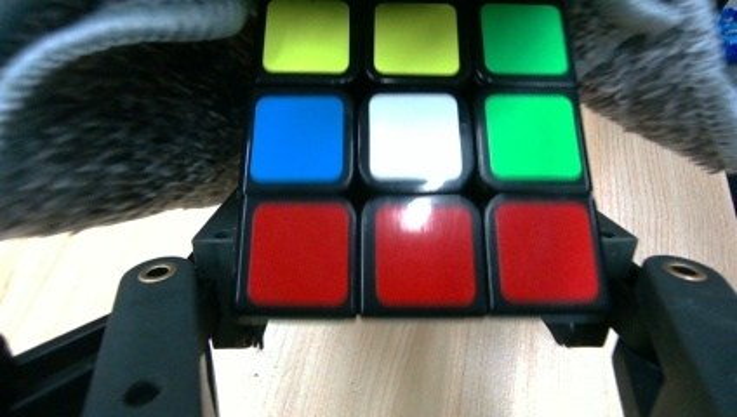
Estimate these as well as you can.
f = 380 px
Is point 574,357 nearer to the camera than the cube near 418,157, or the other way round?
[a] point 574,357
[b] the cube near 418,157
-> [b] the cube near 418,157
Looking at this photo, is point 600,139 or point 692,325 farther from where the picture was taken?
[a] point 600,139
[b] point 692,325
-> [a] point 600,139
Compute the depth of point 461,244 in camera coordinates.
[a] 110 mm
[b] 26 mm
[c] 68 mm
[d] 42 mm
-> [c] 68 mm
